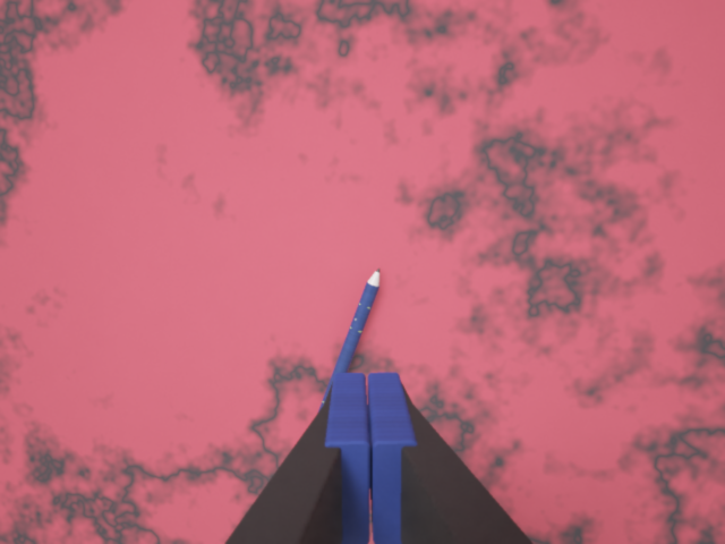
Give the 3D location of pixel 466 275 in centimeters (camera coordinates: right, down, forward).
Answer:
(5.2, 0.2, 22.8)

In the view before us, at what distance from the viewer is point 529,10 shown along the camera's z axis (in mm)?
212

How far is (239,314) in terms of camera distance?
24.7 centimetres

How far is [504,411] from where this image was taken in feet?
0.765

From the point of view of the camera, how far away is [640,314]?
0.219m

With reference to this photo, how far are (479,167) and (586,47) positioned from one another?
0.071 m

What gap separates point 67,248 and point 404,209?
7.45 inches

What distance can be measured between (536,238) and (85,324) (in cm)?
24.9

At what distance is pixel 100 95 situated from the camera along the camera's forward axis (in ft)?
0.800

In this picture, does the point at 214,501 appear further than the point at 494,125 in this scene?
Yes

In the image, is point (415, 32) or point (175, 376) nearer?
point (415, 32)

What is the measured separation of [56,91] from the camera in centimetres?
24.7

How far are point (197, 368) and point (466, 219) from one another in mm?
165

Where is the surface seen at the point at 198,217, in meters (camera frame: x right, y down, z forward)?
(-0.087, -0.029, 0.244)

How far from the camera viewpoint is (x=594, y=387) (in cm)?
22.6

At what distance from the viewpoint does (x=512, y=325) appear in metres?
0.228

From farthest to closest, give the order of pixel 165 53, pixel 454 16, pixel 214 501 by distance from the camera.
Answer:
pixel 214 501 → pixel 165 53 → pixel 454 16
